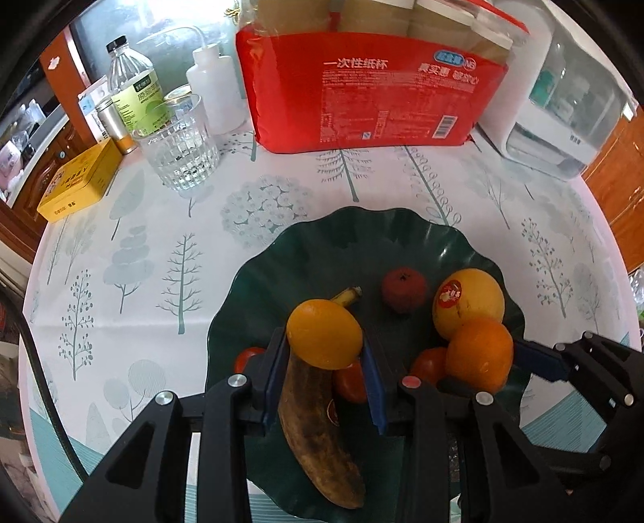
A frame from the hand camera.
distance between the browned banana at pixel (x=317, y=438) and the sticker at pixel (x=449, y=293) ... 0.122 meters
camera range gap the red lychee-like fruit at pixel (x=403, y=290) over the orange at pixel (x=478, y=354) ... 0.054 meters
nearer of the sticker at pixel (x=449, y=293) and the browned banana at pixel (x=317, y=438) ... The browned banana
